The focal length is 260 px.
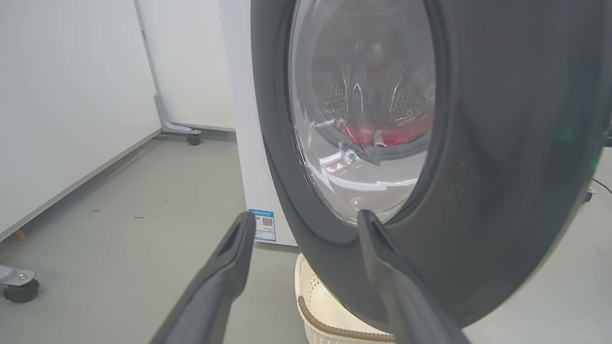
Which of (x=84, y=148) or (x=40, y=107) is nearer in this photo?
(x=40, y=107)

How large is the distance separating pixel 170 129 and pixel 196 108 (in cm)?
17.1

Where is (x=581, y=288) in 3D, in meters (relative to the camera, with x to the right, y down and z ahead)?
(0.643, 0.272, 0.581)

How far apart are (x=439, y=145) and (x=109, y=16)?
1086 mm

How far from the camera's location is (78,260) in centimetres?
62.3

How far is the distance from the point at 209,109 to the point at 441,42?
108.1 centimetres

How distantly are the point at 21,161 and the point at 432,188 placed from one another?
0.94 m

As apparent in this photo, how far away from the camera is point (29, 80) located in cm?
62.1

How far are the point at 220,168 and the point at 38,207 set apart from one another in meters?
0.54

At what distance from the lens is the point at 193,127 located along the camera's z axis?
3.793ft

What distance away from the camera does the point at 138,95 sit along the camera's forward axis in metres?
0.97

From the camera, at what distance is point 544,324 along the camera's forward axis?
0.51 metres

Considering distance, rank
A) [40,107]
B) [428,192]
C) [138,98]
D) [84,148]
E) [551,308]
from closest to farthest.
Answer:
[428,192]
[551,308]
[40,107]
[84,148]
[138,98]

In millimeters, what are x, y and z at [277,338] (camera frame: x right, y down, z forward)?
(-51, 314, 484)

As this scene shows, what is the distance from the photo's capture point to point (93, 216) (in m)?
0.76

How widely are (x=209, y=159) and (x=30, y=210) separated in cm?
55.3

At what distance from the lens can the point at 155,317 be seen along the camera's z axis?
514 millimetres

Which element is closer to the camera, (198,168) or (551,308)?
(551,308)

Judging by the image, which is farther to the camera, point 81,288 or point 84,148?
point 84,148

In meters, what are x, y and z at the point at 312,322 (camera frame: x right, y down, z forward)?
(0.010, 0.211, 0.362)

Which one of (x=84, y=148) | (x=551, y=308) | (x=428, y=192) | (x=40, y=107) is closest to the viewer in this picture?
(x=428, y=192)

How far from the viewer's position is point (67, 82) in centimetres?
71.2

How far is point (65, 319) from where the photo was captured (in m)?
0.50
